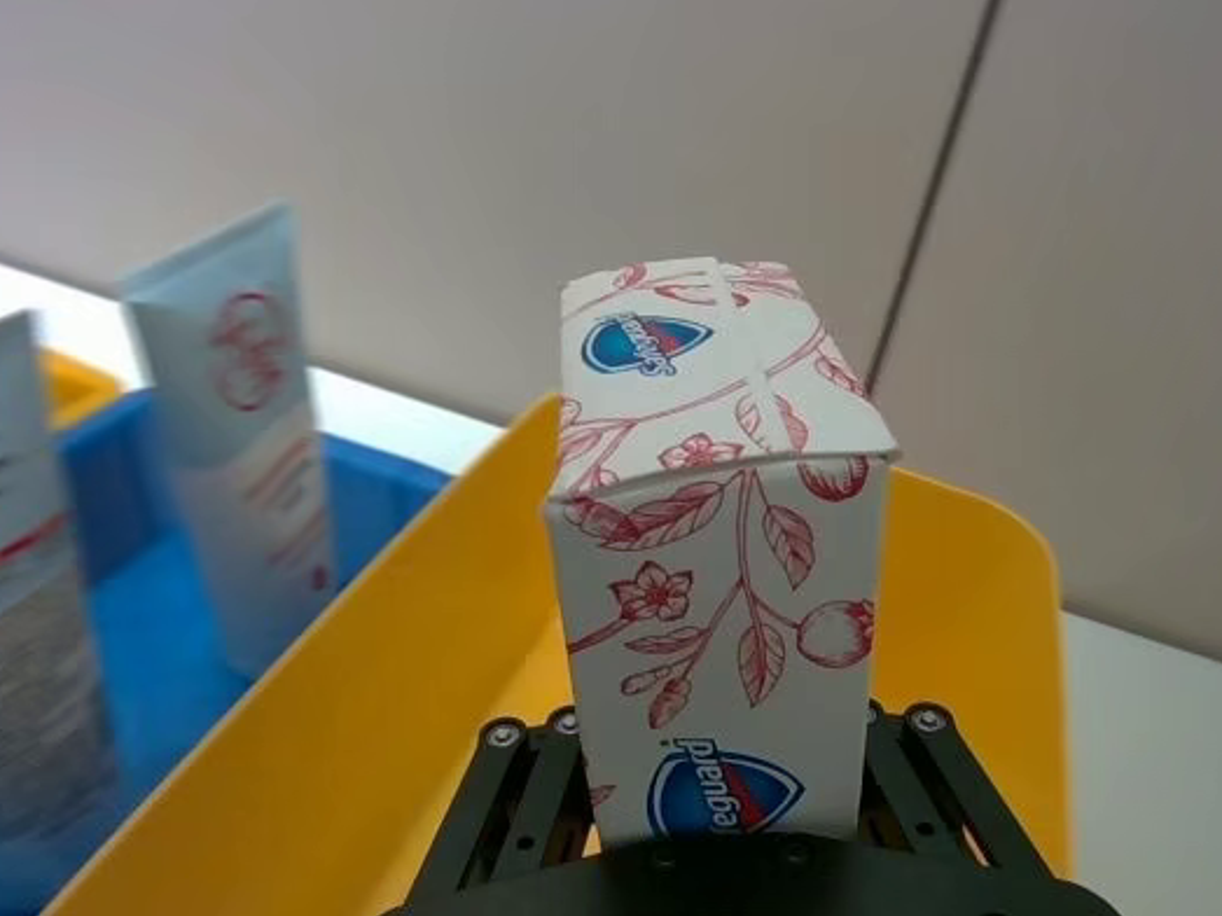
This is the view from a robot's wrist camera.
required jaw opening for the carton seen at column 711, row 545 - 0.036 m
the carton seen at column 711, row 545 overall length - 0.084 m
the big yellow bin seen at column 351, row 755-the carton seen at column 711, row 545 closer to camera - The carton
real distance the carton seen at column 711, row 545 to the big yellow bin seen at column 351, row 755 - 0.199 m
